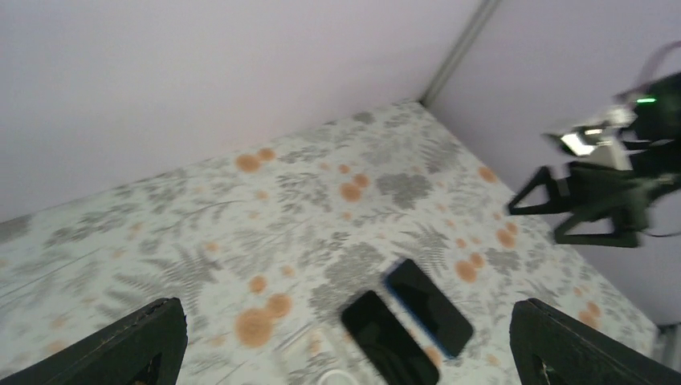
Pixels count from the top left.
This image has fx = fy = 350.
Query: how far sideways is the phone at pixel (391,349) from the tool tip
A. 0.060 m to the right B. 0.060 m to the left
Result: A. 0.060 m to the right
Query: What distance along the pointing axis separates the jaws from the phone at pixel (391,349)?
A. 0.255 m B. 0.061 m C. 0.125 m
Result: A. 0.255 m
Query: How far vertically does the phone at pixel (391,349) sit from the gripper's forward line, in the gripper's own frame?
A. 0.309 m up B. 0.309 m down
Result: B. 0.309 m down
